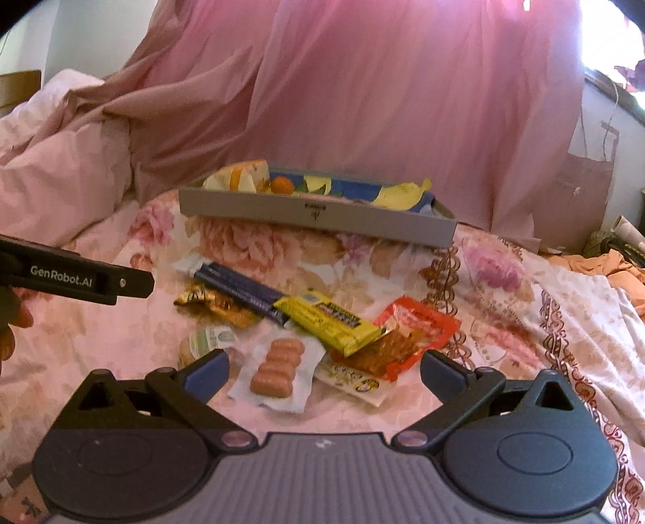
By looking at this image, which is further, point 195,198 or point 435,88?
point 435,88

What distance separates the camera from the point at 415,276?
0.366m

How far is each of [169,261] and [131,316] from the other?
0.117 meters

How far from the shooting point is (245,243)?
14.85 inches

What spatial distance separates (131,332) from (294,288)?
0.193 meters

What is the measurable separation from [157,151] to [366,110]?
42.3 cm

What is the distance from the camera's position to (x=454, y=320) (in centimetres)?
30.5

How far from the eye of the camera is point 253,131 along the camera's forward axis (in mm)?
563

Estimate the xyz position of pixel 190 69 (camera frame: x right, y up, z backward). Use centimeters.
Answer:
(-28.9, 45.1, -47.4)

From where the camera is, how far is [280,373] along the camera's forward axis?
0.765 ft

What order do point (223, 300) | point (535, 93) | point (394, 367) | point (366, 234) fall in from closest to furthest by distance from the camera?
point (394, 367), point (223, 300), point (366, 234), point (535, 93)

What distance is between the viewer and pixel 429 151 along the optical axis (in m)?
0.562

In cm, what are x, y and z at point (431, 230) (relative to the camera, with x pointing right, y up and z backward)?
(12.2, 5.6, -32.4)

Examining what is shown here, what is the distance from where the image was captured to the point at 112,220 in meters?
0.425

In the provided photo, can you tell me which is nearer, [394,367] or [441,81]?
[394,367]

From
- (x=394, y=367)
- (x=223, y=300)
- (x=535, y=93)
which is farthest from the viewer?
(x=535, y=93)

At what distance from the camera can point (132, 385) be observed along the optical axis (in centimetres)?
7.3

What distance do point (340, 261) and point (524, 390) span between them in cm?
30.3

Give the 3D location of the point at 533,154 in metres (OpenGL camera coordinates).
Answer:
(0.476, 0.285, -0.512)

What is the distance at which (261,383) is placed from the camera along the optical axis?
0.225 m

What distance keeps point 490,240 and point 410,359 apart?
27.4 cm

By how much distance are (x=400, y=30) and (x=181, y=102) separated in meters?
0.447

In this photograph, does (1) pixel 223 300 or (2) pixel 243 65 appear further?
(2) pixel 243 65
